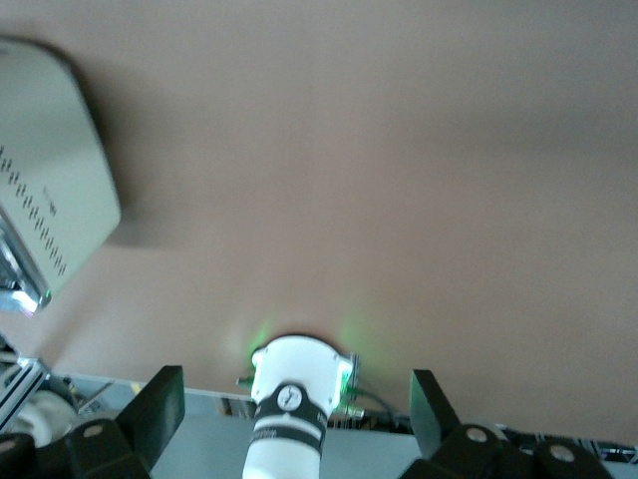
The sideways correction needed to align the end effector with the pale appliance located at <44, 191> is 277 millimetres to the left.
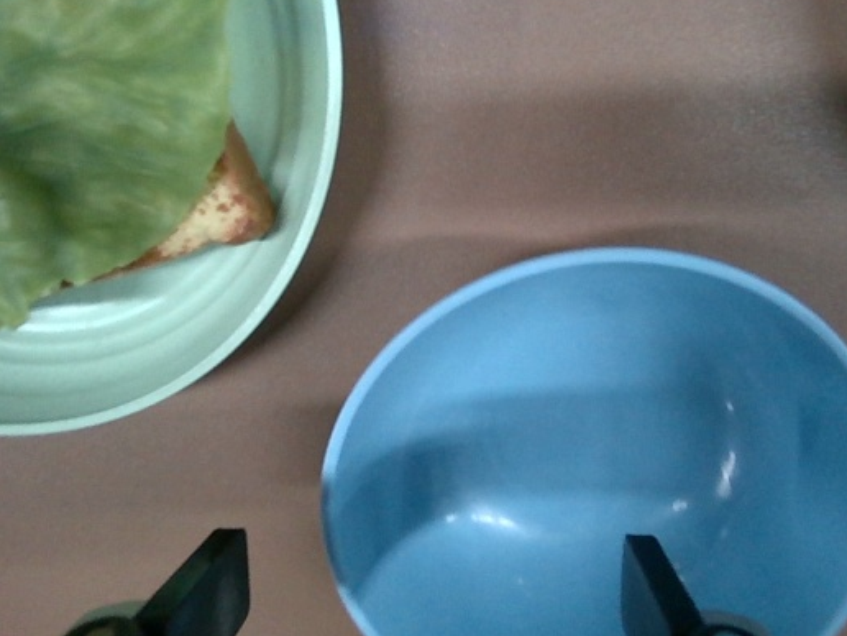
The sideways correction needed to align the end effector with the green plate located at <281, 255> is 41 millimetres to the left.
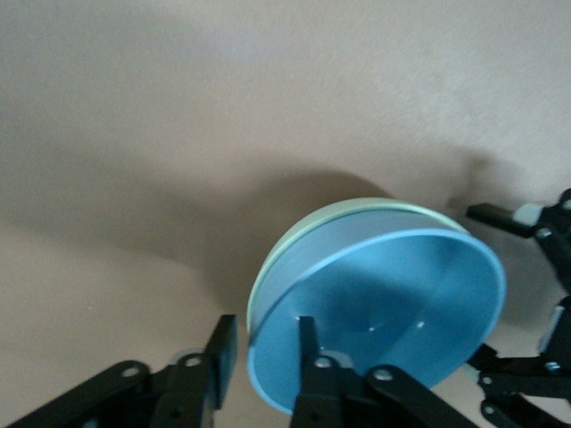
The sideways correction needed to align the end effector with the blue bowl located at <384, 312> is 76 millimetres to the right.
